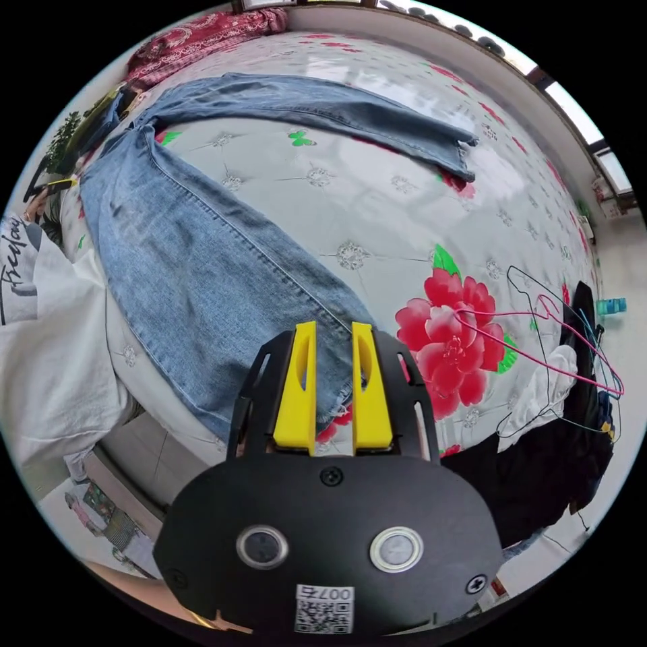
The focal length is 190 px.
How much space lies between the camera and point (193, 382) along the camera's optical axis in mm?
185

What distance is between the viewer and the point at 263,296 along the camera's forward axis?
18.7 centimetres

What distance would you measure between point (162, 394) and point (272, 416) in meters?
0.232

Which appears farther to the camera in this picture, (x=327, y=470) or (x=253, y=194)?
(x=253, y=194)

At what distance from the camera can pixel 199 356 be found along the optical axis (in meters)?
0.185

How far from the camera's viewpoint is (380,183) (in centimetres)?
19.4

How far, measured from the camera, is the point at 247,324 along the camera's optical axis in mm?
185

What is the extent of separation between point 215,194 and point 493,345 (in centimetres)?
43.3

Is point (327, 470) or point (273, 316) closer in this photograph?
point (327, 470)

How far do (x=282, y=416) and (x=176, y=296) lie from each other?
0.213 meters

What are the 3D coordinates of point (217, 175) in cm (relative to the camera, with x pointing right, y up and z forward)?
(-14.7, 21.0, 17.9)

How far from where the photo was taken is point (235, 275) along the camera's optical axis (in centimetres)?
18.6

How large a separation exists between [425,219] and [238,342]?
268mm

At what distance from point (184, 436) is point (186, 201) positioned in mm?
316

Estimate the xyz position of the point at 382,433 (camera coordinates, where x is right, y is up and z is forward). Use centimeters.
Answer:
(2.0, -3.7, 6.0)

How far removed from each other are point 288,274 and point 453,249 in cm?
21.3

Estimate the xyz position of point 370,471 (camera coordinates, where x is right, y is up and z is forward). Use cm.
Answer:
(1.3, -4.0, 4.5)

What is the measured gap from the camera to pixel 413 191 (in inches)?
7.76

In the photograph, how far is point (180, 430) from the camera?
7.39 inches

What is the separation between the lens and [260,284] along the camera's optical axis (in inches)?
7.35
